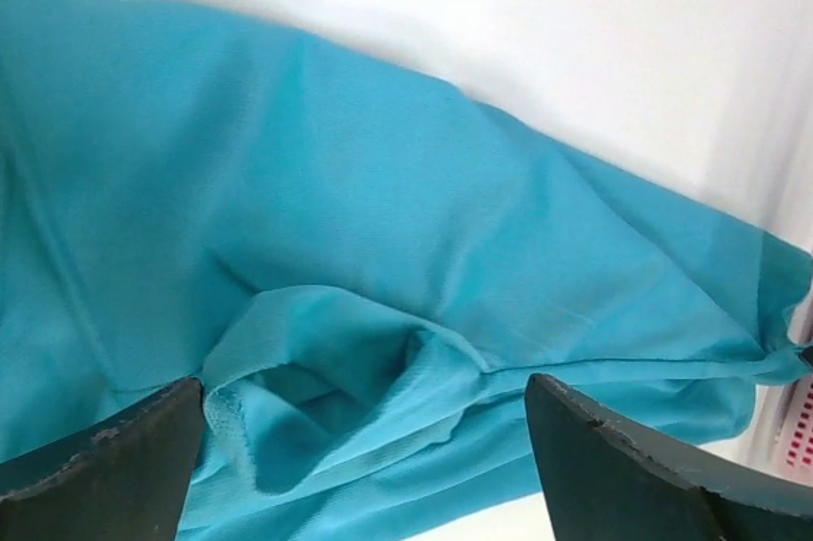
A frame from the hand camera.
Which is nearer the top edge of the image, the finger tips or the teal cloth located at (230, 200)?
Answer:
The teal cloth located at (230, 200).
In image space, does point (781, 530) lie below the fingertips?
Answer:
Yes.
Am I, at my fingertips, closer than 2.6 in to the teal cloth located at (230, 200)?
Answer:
No.
